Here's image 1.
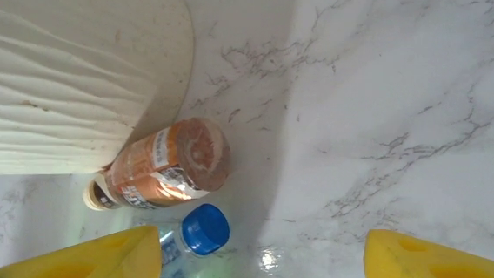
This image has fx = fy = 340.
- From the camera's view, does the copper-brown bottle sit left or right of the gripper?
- Left.
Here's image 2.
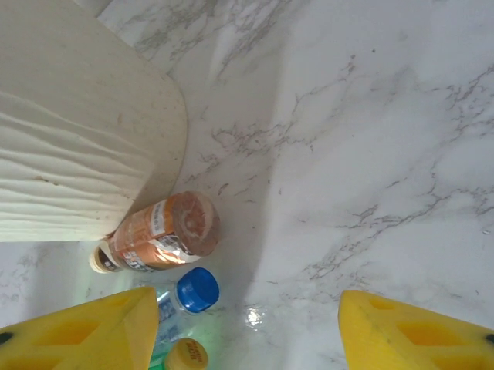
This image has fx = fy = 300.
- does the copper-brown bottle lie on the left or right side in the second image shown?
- Left.
